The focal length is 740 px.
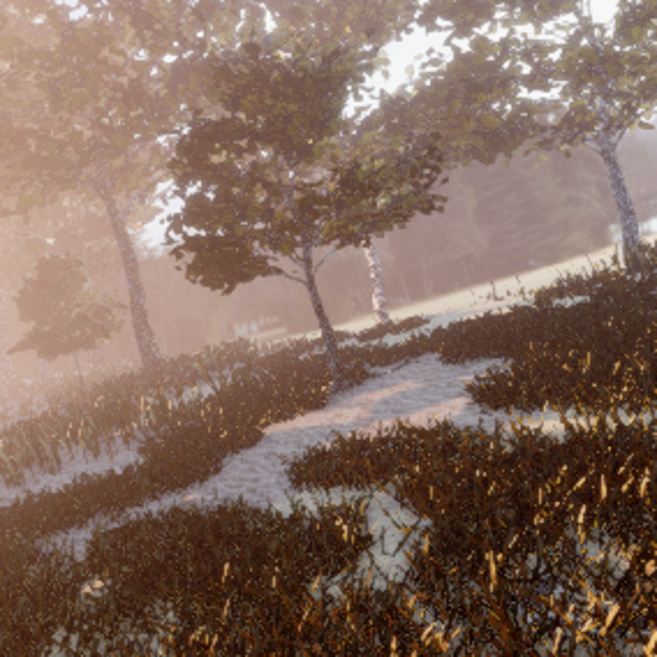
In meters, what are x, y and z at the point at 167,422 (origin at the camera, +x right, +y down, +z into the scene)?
(-4.68, 2.67, 20.78)

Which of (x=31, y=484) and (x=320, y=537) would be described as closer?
(x=320, y=537)

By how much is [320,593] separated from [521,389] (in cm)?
675

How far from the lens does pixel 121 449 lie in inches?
751

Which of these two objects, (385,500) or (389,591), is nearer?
(389,591)

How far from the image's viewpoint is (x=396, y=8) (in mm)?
41112

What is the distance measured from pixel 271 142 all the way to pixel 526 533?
1231 cm

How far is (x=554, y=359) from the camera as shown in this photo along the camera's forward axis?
15.4 metres

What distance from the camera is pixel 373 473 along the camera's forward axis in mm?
10655

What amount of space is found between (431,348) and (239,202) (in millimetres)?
7215

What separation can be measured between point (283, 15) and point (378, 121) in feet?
28.4

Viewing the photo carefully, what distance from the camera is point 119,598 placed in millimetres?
7959

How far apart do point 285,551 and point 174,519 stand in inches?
102

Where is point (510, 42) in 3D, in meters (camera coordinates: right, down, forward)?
(7.69, -12.84, 35.13)

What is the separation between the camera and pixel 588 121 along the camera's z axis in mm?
40201

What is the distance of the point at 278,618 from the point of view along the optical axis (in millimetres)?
6643

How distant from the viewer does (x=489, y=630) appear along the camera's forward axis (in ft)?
20.8

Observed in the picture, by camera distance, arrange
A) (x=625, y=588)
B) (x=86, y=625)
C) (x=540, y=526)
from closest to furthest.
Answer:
(x=625, y=588)
(x=540, y=526)
(x=86, y=625)

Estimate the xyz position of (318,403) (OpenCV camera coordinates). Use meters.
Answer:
(-0.39, 1.71, 17.45)

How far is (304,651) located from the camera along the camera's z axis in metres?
5.93

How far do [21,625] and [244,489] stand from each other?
478 centimetres

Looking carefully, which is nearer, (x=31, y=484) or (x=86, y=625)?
(x=86, y=625)

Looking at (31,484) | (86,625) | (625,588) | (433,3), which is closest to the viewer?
(625,588)
